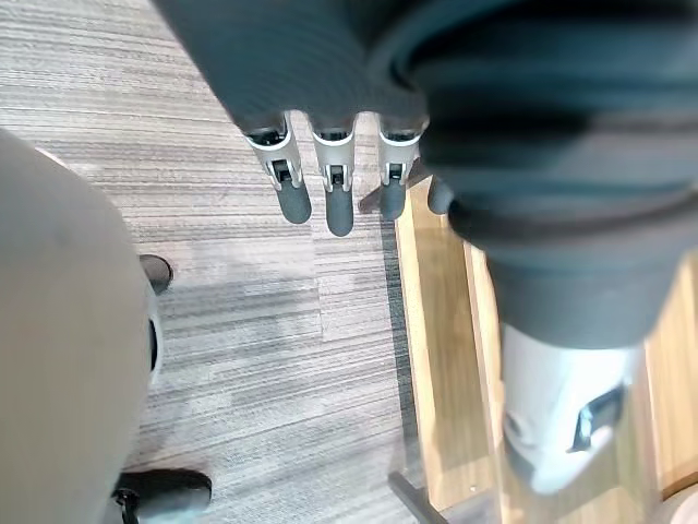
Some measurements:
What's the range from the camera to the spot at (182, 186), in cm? 50.0 centimetres
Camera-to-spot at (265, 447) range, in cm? 53.0 centimetres
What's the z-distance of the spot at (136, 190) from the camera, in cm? 47.7 centimetres
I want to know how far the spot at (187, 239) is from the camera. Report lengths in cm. 49.8 centimetres
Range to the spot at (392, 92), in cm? 6.6 centimetres
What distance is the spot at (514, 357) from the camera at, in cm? 7.4 centimetres
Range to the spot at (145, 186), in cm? 48.2 centimetres
